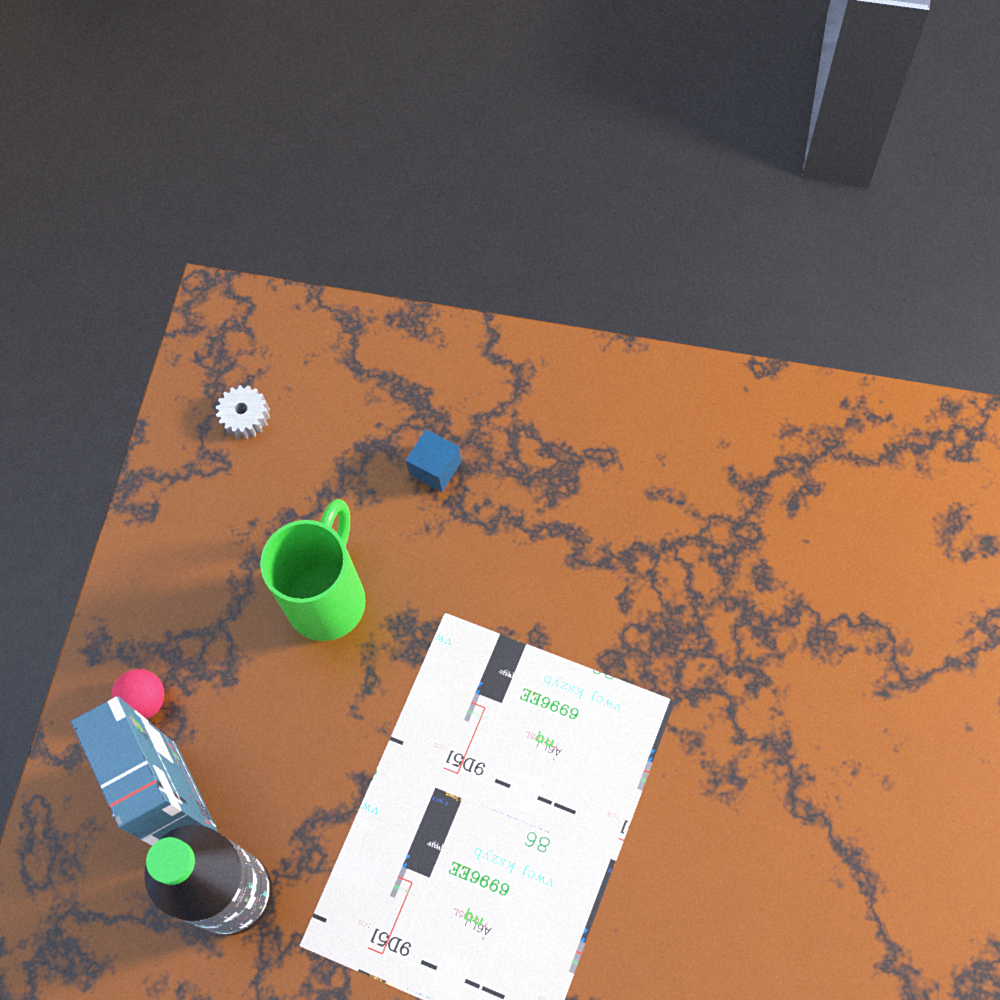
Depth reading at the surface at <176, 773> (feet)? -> 3.8 feet
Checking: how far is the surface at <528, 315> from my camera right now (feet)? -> 7.7 feet
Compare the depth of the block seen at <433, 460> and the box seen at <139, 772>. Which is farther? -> The block
